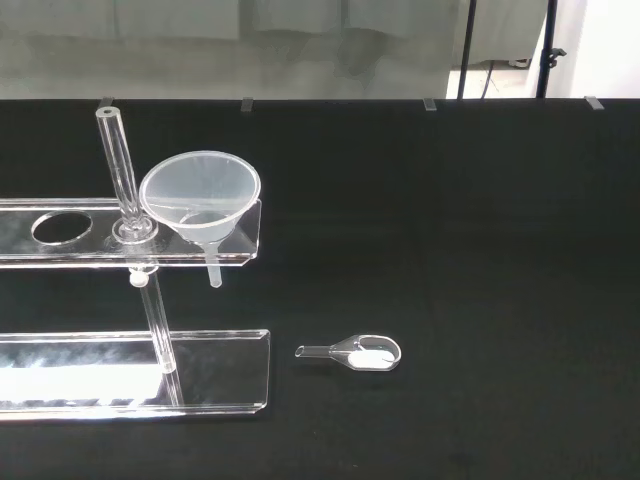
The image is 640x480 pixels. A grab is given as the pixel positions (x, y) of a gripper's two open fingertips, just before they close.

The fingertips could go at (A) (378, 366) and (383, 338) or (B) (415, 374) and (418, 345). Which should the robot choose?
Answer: A

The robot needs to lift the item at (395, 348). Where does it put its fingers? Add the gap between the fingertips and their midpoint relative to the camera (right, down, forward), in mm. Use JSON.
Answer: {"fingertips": [[358, 370], [366, 330]], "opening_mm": 54, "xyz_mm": [40, 112, 625]}

